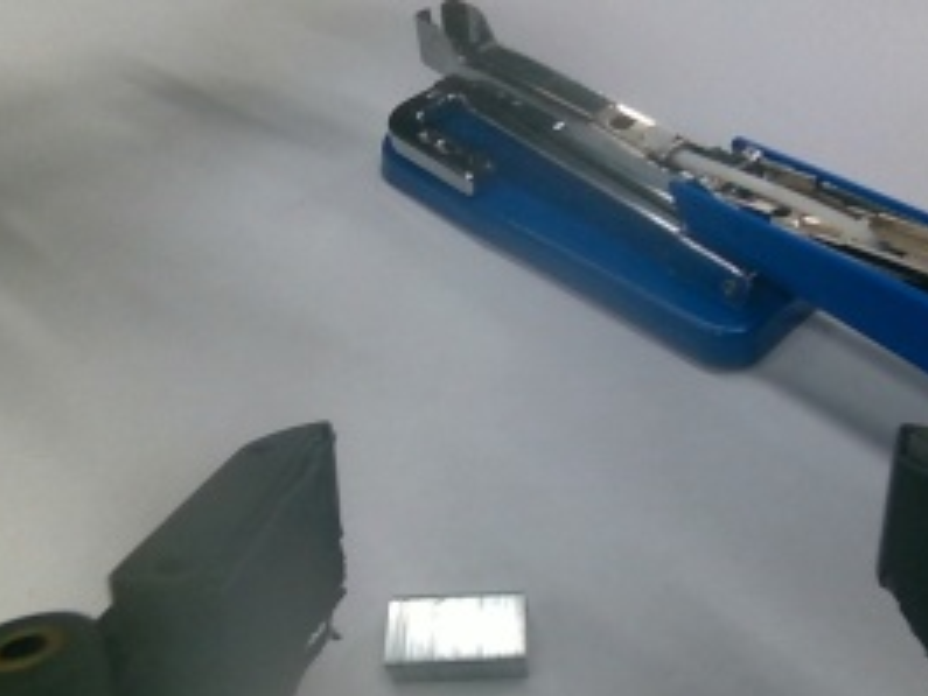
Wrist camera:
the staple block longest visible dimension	24 millimetres
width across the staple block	14 millimetres
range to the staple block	130 millimetres
